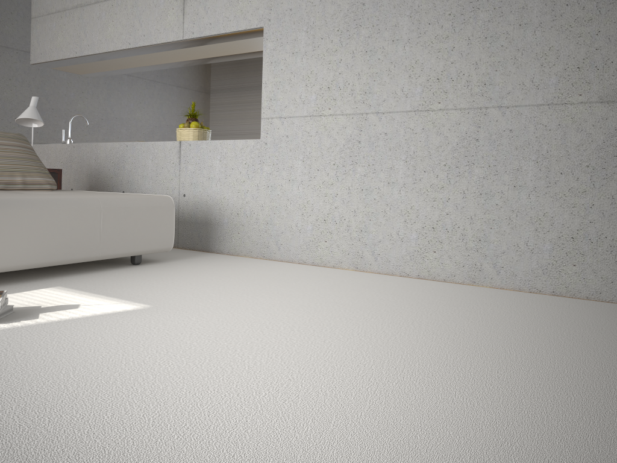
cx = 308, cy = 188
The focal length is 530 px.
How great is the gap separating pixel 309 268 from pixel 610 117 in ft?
7.37

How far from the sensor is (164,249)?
4113 mm

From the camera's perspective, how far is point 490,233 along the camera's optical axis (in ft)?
11.5

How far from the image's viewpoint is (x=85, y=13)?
19.0ft

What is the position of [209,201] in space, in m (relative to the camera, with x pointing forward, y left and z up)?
(4.82, 0.90, -0.12)

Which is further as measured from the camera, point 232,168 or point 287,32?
point 232,168

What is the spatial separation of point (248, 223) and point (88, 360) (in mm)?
2718

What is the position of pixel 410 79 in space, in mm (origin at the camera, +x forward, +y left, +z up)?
(3817, -728, 781)

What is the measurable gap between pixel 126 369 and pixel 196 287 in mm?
1406

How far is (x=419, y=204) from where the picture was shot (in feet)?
12.4

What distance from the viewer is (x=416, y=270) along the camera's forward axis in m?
3.78

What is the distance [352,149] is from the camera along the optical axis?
4053 mm

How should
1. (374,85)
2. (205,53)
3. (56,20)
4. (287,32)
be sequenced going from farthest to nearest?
1. (56,20)
2. (205,53)
3. (287,32)
4. (374,85)

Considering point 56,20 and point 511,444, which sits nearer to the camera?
point 511,444

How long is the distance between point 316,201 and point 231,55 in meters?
2.18

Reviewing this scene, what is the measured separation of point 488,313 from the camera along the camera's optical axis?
2.77m

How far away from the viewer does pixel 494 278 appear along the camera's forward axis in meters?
3.50

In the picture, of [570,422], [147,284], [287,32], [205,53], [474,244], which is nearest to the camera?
[570,422]

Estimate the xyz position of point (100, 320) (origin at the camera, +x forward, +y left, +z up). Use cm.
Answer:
(242, 95, -60)

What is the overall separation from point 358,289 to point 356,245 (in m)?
0.74

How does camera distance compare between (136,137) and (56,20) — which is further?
(136,137)

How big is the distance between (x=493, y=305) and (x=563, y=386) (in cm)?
122

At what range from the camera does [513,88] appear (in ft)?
11.3
